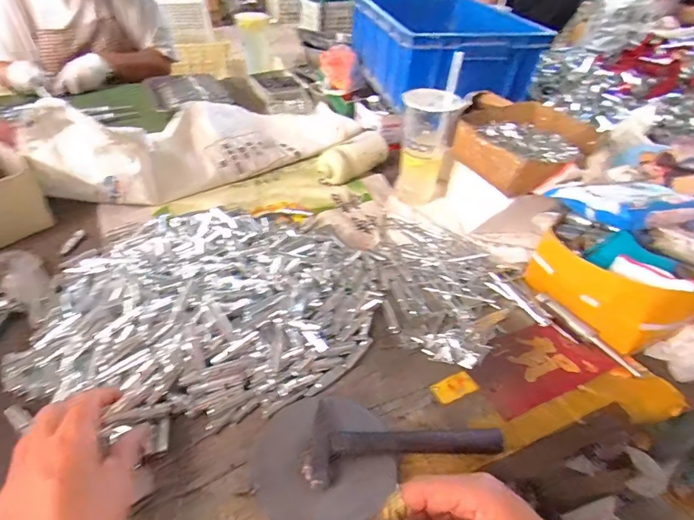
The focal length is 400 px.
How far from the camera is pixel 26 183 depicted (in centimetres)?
58.4

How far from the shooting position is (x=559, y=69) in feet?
3.137

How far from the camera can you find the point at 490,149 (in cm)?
56.1

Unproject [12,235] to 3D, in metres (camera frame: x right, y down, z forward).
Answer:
(-0.513, -0.038, 0.595)

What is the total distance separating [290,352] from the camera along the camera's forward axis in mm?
427

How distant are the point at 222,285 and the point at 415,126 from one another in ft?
1.310

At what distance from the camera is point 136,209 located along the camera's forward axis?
2.206ft

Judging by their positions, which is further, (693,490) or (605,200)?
(693,490)

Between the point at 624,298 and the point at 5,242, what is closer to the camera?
the point at 624,298

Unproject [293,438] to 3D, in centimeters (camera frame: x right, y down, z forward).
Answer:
(-5.1, 16.7, 37.1)

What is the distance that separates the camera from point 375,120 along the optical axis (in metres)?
0.872

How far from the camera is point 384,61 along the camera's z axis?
32.47 inches

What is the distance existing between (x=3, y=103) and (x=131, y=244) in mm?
807

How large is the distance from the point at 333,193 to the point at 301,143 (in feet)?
0.596

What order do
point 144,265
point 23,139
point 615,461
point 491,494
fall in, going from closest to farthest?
point 491,494, point 144,265, point 23,139, point 615,461

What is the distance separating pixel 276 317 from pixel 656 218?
18.15 inches

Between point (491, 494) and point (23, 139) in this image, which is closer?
point (491, 494)

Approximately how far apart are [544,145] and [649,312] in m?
0.320

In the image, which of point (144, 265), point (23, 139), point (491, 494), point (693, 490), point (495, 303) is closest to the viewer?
point (491, 494)

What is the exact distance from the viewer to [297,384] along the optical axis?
401 millimetres

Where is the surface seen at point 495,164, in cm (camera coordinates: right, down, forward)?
(21.0, -13.6, 56.2)

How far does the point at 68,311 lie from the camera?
461mm

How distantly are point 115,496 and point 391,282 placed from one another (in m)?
0.377
